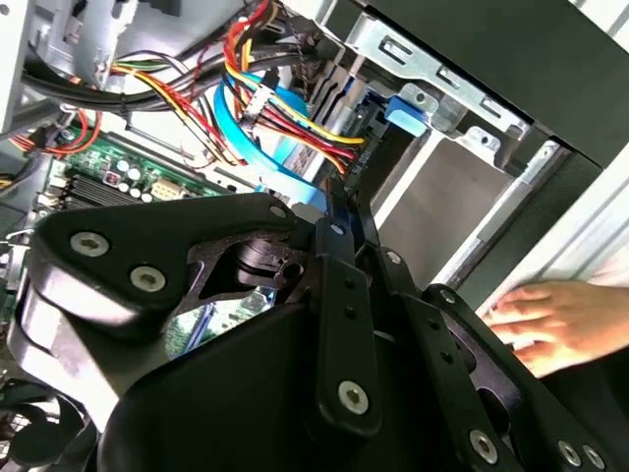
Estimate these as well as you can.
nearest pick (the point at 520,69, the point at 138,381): the point at 138,381
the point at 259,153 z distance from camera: 151 millimeters
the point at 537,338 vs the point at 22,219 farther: the point at 537,338
